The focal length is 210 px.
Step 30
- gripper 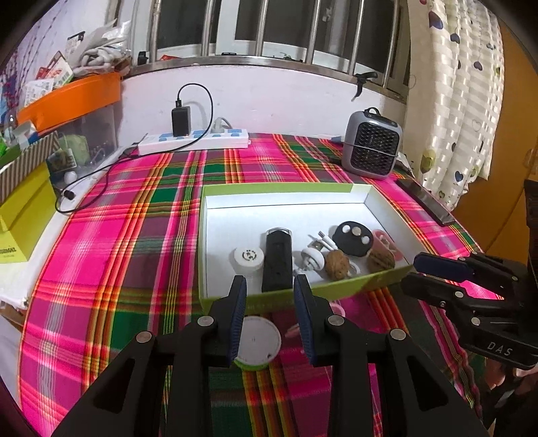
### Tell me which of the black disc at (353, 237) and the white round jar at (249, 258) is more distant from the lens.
the black disc

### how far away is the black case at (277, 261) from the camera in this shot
17.9 cm

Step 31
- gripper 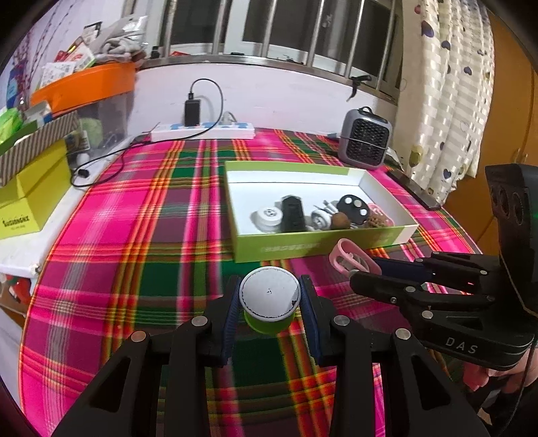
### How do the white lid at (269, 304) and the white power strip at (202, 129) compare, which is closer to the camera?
the white lid

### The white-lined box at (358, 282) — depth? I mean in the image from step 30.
16.0 cm

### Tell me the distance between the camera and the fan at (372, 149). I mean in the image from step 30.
34.8 cm

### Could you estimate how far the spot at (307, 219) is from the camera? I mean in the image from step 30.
26.2 cm

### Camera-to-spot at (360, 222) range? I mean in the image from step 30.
27.0 cm

